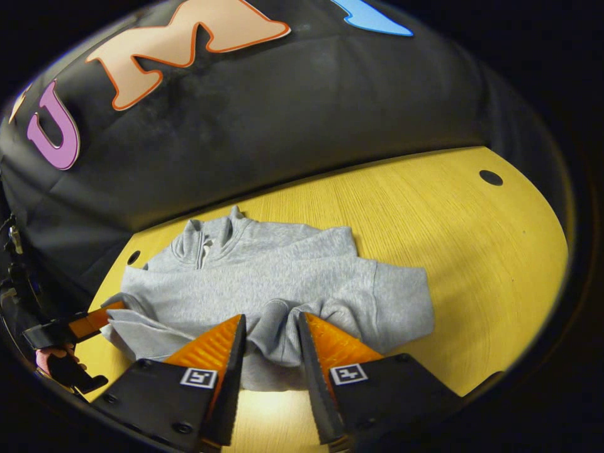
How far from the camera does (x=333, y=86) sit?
10.12 inches

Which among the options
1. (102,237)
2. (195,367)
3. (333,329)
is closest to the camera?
(195,367)

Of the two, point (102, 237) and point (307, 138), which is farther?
point (102, 237)

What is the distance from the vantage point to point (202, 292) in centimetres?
23.7

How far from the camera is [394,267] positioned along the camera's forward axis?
0.647 feet

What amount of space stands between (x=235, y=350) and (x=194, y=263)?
0.253 metres

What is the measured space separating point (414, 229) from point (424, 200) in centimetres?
7.0

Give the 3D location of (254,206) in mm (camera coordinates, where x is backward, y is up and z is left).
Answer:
(-383, 46, 92)

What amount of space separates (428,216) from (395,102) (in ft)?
0.791

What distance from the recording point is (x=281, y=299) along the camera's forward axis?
196 millimetres

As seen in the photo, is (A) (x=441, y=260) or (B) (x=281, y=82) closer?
(A) (x=441, y=260)

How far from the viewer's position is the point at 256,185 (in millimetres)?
388

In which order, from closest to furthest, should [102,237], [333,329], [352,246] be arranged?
[333,329] < [352,246] < [102,237]

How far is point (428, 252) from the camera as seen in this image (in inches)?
7.98

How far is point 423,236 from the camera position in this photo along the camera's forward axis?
221mm

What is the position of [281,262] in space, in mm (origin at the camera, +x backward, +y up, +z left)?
(-241, -49, 24)

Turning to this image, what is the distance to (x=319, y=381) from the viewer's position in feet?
0.208

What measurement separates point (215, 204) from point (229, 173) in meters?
0.107

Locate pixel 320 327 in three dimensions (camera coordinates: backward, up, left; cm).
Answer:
(-11.7, -7.4, -1.5)

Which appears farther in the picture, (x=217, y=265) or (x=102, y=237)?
(x=102, y=237)

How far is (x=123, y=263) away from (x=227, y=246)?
40.2 centimetres

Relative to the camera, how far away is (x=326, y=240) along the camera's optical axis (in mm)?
242

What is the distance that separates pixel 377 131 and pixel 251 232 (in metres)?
0.305
